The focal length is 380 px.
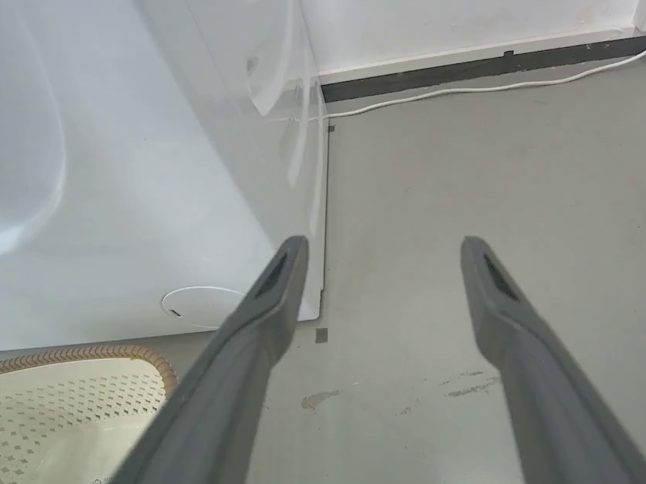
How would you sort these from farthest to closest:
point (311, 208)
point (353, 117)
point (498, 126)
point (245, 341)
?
point (353, 117)
point (498, 126)
point (311, 208)
point (245, 341)

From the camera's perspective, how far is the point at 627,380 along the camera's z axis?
397mm

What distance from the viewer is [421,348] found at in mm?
492

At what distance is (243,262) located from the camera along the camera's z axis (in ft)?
1.34

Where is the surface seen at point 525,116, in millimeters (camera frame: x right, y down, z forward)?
(399, -252, 710)

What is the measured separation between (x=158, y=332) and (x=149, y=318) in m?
0.04

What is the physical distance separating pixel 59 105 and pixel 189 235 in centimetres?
14.1

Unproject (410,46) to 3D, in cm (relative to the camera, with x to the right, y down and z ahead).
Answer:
(17.5, -39.1, 75.1)

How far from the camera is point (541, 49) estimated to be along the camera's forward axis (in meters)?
0.73

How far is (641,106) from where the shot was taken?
0.66 m

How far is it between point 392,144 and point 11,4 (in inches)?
23.46

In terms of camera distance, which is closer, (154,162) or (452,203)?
(154,162)

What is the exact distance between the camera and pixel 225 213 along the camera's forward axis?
1.162ft

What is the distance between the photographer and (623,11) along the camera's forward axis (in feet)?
2.20

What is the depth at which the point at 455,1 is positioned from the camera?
68.9 cm

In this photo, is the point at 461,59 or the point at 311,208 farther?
the point at 461,59

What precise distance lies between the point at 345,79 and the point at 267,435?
0.69 meters

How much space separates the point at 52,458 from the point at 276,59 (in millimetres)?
583

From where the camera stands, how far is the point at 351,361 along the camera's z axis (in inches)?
19.92

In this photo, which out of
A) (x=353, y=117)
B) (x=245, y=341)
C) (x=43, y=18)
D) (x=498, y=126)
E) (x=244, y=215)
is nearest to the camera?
(x=245, y=341)

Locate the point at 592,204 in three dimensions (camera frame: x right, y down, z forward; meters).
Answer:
(0.434, -0.063, 0.559)

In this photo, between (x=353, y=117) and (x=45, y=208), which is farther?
(x=353, y=117)

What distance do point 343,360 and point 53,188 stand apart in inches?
14.24
